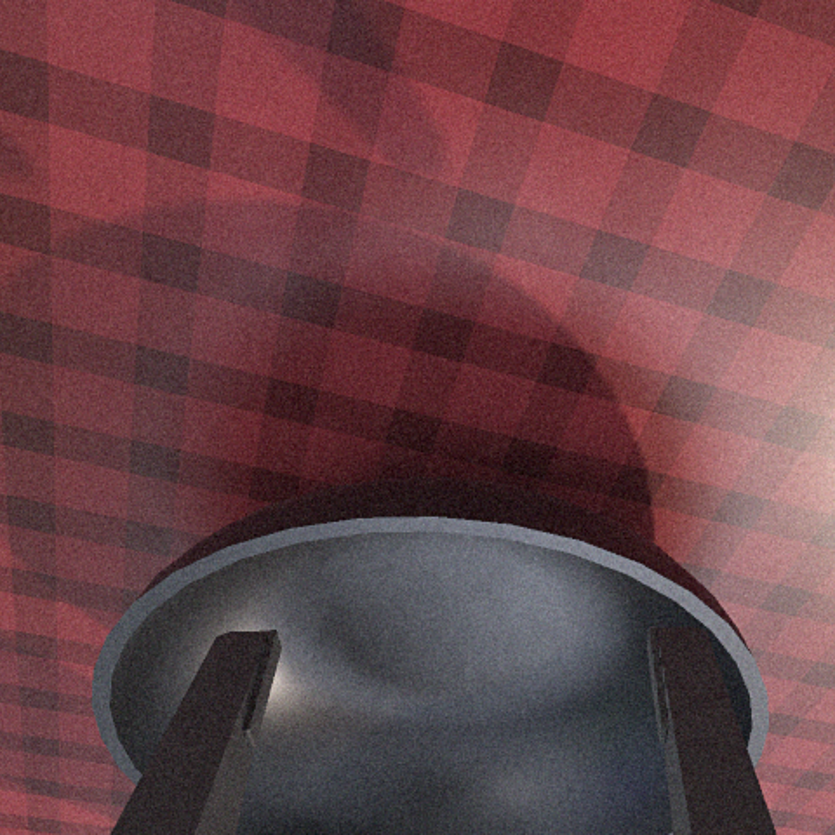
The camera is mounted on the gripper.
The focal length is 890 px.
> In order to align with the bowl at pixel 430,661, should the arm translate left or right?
left
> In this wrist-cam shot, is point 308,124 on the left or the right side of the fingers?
left
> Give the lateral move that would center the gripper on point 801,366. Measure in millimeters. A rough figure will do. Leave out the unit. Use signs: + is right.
55
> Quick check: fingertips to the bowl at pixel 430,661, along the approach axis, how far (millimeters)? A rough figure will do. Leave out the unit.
43
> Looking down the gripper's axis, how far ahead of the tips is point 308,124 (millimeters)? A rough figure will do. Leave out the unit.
45
